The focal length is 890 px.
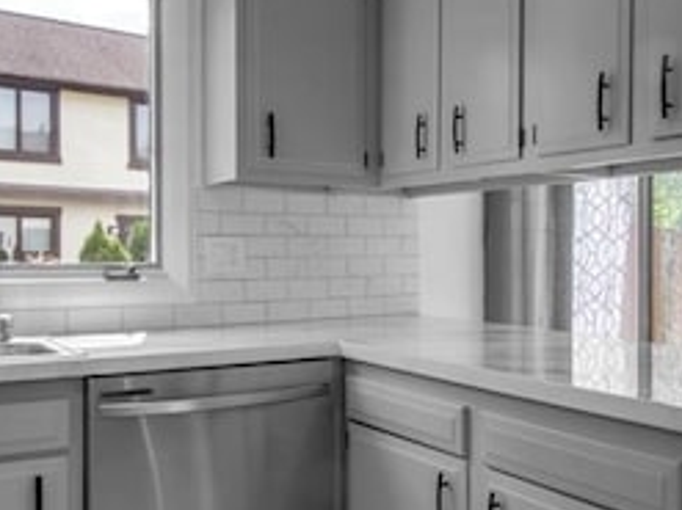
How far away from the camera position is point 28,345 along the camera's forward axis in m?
2.62

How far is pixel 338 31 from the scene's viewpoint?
3.21m

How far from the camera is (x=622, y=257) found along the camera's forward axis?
4.68 metres

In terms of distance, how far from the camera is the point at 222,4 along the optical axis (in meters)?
3.11

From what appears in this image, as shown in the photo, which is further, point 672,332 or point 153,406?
point 672,332

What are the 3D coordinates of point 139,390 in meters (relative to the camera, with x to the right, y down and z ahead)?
(-0.49, 0.34, 2.33)

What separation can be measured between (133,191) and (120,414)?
3.61ft

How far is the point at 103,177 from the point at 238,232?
18.4 inches

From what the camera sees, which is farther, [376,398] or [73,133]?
[73,133]

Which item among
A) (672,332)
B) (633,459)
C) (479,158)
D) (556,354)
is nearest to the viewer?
(633,459)

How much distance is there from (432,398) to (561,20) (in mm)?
1111

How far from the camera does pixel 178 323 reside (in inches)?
123

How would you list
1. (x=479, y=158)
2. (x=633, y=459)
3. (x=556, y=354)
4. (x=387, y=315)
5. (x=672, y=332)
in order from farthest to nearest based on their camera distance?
(x=672, y=332) > (x=387, y=315) > (x=479, y=158) > (x=556, y=354) > (x=633, y=459)

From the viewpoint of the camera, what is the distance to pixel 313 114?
10.3ft

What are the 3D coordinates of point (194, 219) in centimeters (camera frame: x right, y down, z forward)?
(-48, -12, 317)

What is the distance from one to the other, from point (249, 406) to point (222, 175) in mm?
916

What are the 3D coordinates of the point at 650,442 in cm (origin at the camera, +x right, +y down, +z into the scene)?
(56, 34, 151)

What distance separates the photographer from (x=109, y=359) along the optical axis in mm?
2289

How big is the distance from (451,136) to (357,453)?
1070 mm

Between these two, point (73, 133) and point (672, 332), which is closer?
point (73, 133)

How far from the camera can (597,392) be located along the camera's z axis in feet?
5.24

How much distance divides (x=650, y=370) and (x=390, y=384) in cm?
74

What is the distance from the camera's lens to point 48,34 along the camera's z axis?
10.2 feet
